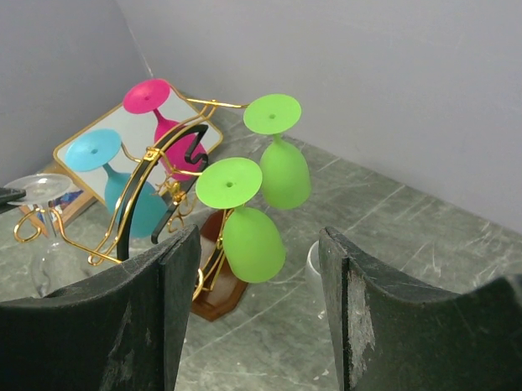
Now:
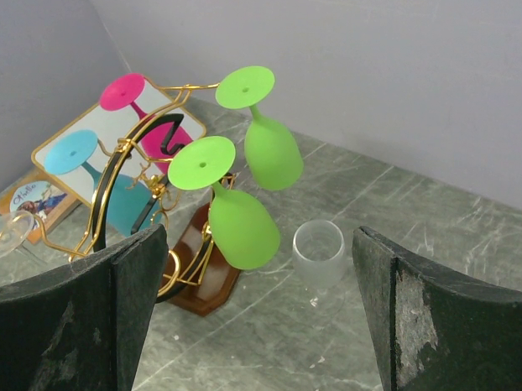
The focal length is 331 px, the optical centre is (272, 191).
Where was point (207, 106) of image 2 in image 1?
[224, 113]
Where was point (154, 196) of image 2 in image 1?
[175, 203]
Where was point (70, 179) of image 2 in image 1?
[88, 177]
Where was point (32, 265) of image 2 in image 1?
[45, 257]
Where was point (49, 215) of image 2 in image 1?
[64, 210]
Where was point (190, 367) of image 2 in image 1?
[197, 371]
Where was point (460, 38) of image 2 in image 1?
[481, 69]
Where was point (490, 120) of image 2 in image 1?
[505, 149]
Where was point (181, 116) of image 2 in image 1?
[206, 127]
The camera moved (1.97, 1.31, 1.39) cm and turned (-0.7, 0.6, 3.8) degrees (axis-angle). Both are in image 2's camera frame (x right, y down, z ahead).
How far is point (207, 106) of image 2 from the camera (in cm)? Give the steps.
In image 1: (224, 113)
Lens distortion: small
With the camera's turn undone = (224, 113) rotated by (0.7, -0.6, -3.8) degrees = (215, 112)
Shift in x = 215 - 207 = 8 px, too small to triangulate
Depth ≈ 87.0 cm
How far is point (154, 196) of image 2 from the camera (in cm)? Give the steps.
In image 1: (175, 203)
Lens distortion: small
With the camera's turn undone = (175, 203) rotated by (0.7, -0.6, -3.8) degrees = (172, 206)
Shift in x = 172 - 154 = 18 px
Pixels from centre = 172 - 272 = -100 px
Depth = (focal length × move right - pixels from centre × move ahead) / shift = (331 × 1.97 - (-100) × 1.39) / 18 = (652.07 - (-139)) / 18 = 791.07 / 18 = 43.9 cm
